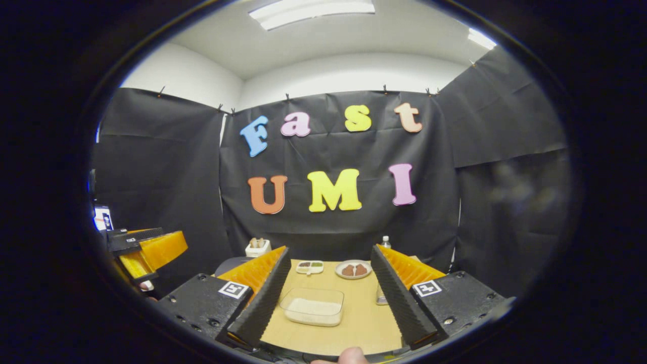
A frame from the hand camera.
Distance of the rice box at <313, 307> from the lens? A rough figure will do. 47cm.
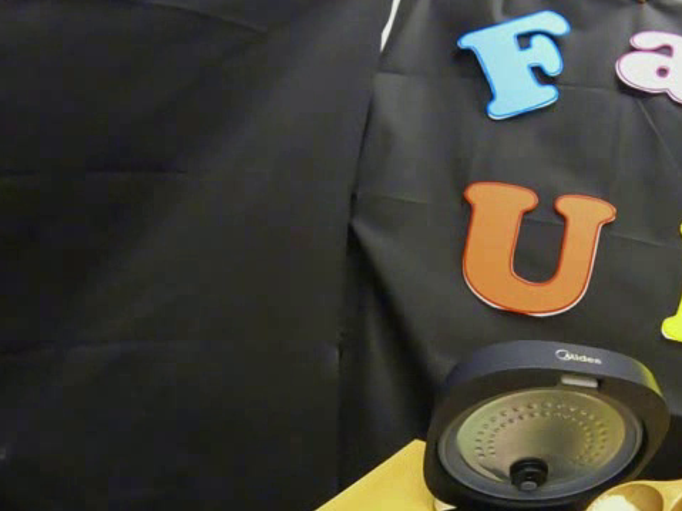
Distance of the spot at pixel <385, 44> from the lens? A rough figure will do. 104cm.
